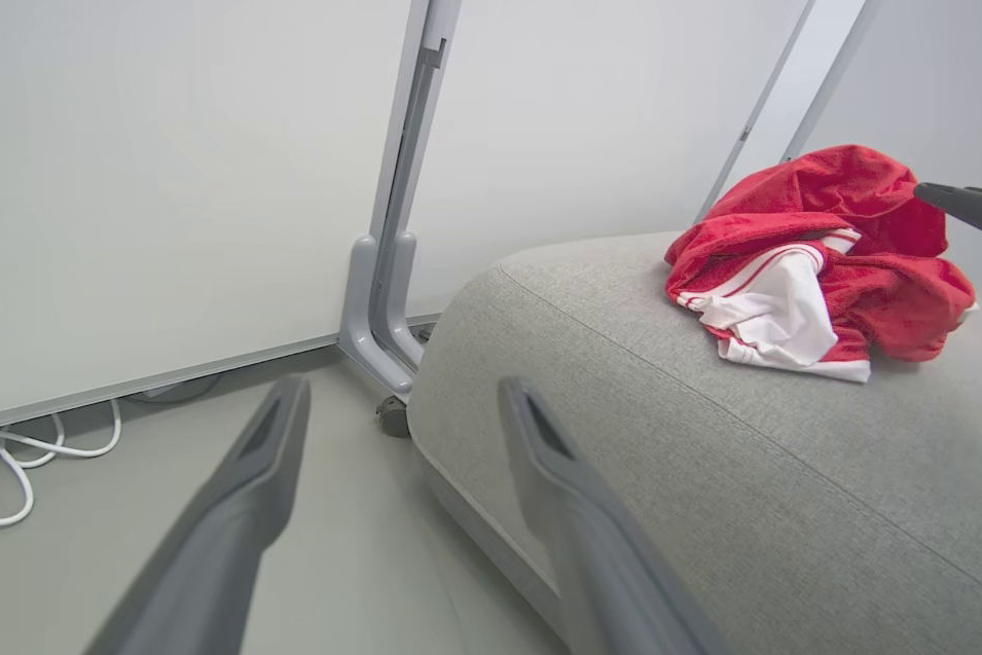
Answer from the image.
**Question:** What would you say the width of the garment is?
**Answer:** approx. 7.6 in

**Question:** From this vantage point, how far off is the garment?
**Answer:** approx. 13.9 in

